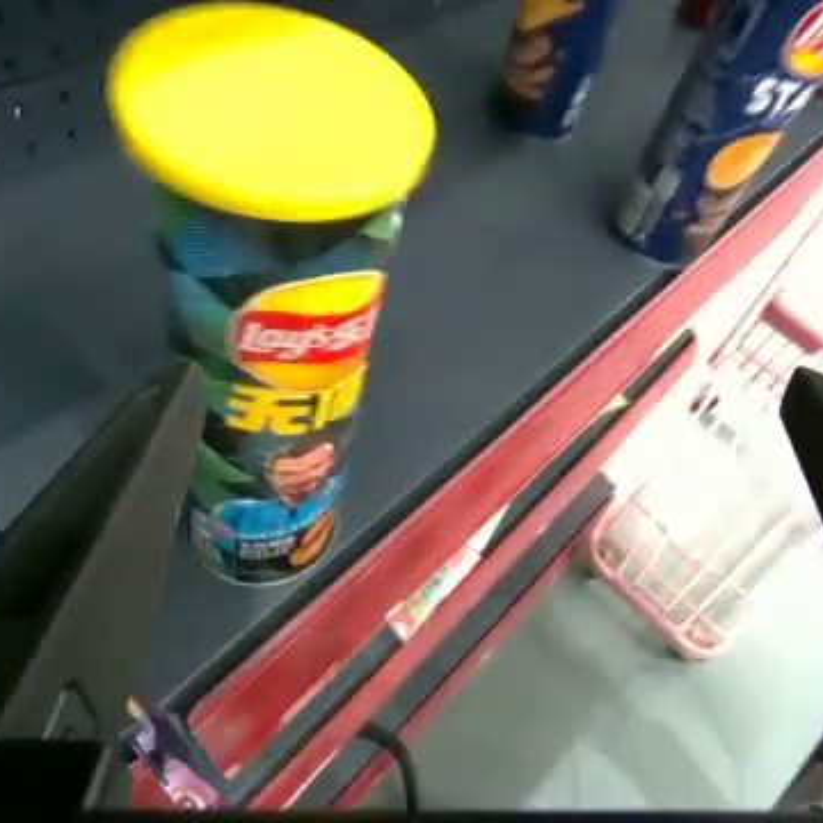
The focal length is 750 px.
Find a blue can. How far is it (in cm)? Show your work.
Pixel: (547, 60)
Edges: (507, 49), (593, 74)
Span in pixels = sqrt((593 - 507)^2 + (74 - 49)^2) = 90 px
True span ≈ 5.9 cm
Distance from the camera = focal length * true span / span in pixels = 750 * 5.9 / 90 = 49.2 cm
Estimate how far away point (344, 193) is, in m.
0.169
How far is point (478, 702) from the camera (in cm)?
135.4
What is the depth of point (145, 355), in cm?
37.5
